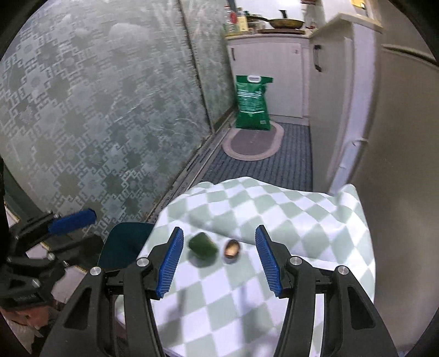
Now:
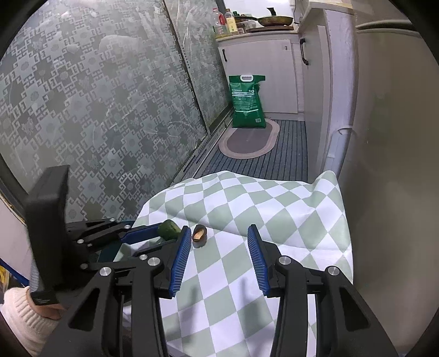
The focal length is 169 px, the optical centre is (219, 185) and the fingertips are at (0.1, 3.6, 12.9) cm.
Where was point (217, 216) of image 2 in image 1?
[249, 230]
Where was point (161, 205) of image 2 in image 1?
[182, 214]
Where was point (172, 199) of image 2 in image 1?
[195, 208]
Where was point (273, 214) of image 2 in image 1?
[307, 228]
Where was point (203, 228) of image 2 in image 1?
[236, 243]
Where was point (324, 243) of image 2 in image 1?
[352, 257]
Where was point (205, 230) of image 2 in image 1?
[239, 245]
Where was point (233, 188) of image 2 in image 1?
[262, 198]
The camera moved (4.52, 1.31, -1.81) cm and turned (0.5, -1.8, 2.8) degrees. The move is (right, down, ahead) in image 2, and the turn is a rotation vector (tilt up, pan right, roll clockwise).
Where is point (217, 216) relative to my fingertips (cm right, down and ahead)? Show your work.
Match in image 1: (249, 230)
Lens distortion: small
With the camera's turn undone = (249, 230) rotated by (-0.5, 1.8, -2.8) degrees = (257, 230)
Disparity in x = 257 - 217 = 40 px
Pixels from centre = 257 - 219 = 38 px
Depth = (focal length * move right - pixels from centre * move ahead) / disparity = (169 * 4.52 - 38 * (-1.81)) / 40 = (763.88 - (-68.78)) / 40 = 832.66 / 40 = 20.8 cm
Right of the camera = (x - centre x) * depth / focal length = (217 - 219) * 20.8 / 169 = -0.2 cm
Down from the camera = (y - centre y) * depth / focal length = (216 - 185) * 20.8 / 169 = 3.8 cm
From the fingertips = (right, down, depth) - fingertips = (-0.2, 3.8, 20.8) - (0.1, 3.6, 12.9) = (-0.3, 0.2, 7.9) cm
Between the fingers? no
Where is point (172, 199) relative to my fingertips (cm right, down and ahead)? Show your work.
Match in image 1: (195, 208)
Lens distortion: small
With the camera's turn undone = (195, 208) rotated by (-0.5, 1.8, -2.8) degrees = (202, 210)
Disparity in x = 202 - 172 = 30 px
Pixels from centre = 202 - 219 = -17 px
Depth = (focal length * move right - pixels from centre * move ahead) / disparity = (169 * 4.52 - (-17) * (-1.81)) / 30 = (763.88 - 30.77) / 30 = 733.11 / 30 = 24.4 cm
Right of the camera: about -7.0 cm
Down from the camera: about 2.1 cm
From the fingertips = (right, down, depth) - fingertips = (-7.0, 2.1, 24.4) - (0.1, 3.6, 12.9) = (-7.1, -1.5, 11.5) cm
Between the fingers? no
